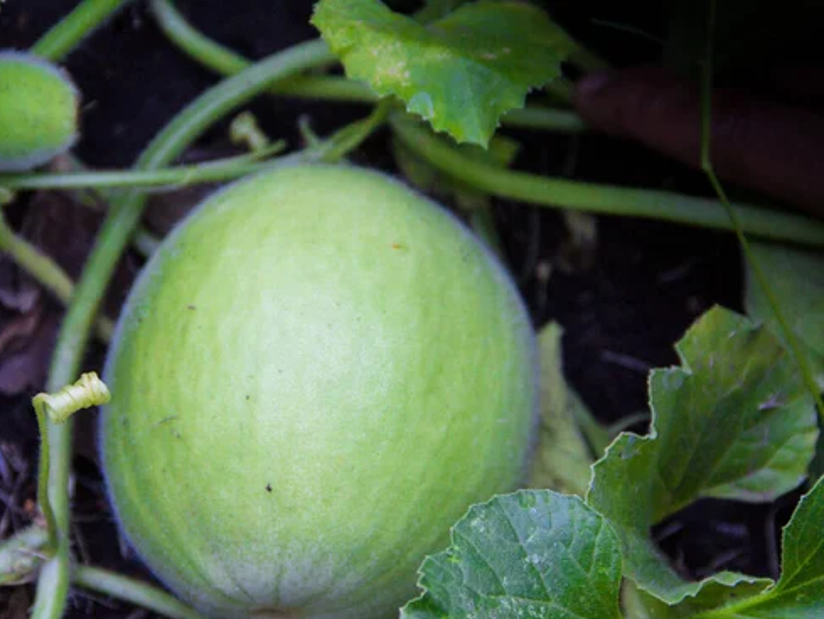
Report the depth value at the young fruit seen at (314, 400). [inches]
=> 21.6
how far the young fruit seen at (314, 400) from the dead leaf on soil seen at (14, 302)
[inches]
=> 5.9
